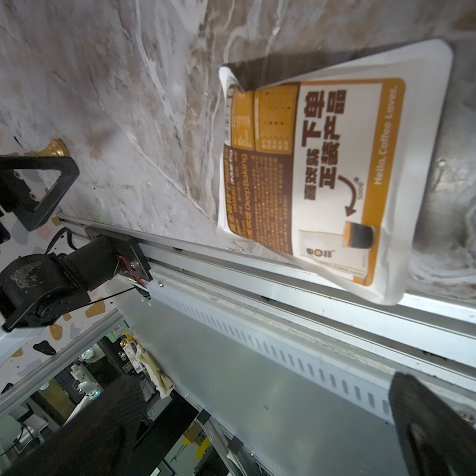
If the camera may only move in a straight line, which of the brown pouch at (325,165) or the metal rail at (208,254) is the longer trip to bump? -> the metal rail
To look directly at the brown pouch at (325,165), should a person facing the camera head-on turn left or right? -> left
To get the brown pouch at (325,165) more centred, should the arm rotate the camera a bit right? -> yes
With y measured downward from the top of the image, whose center has the higher y number, the metal rail at (208,254) or the brown pouch at (325,165)? -> the metal rail
